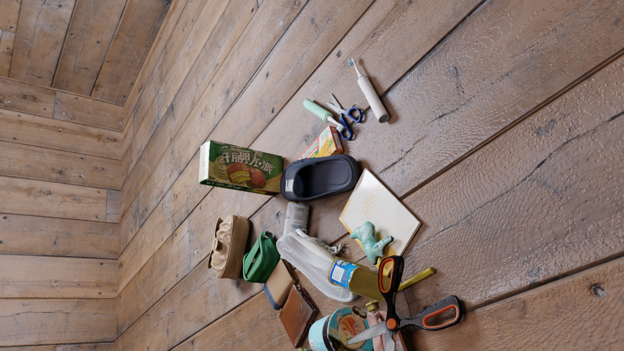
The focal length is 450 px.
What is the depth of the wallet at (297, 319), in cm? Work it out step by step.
Edges: (296, 283), (297, 348)
Actual size across the line of sight ≈ 16.2 cm
Size in pixels = √((297 − 296)² + (348 − 283)²) = 65 px
Distance = focal length × actual size ÷ size in pixels = 450 × 16.2 ÷ 65 = 112.2 cm
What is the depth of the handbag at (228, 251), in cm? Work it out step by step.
Edges: (234, 214), (222, 278)
Actual size across the line of sight ≈ 20.8 cm
Size in pixels = √((234 − 222)² + (278 − 214)²) = 65 px
Distance = focal length × actual size ÷ size in pixels = 450 × 20.8 ÷ 65 = 144.0 cm
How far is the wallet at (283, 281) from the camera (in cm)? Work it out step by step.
Edges: (291, 266), (269, 302)
Actual size across the line of sight ≈ 11.4 cm
Size in pixels = √((291 − 269)² + (302 − 266)²) = 42 px
Distance = focal length × actual size ÷ size in pixels = 450 × 11.4 ÷ 42 = 122.1 cm
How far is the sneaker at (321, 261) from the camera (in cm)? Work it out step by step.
Edges: (284, 234), (357, 296)
Actual size across the line of sight ≈ 22.2 cm
Size in pixels = √((357 − 284)² + (296 − 234)²) = 96 px
Distance = focal length × actual size ÷ size in pixels = 450 × 22.2 ÷ 96 = 104.1 cm
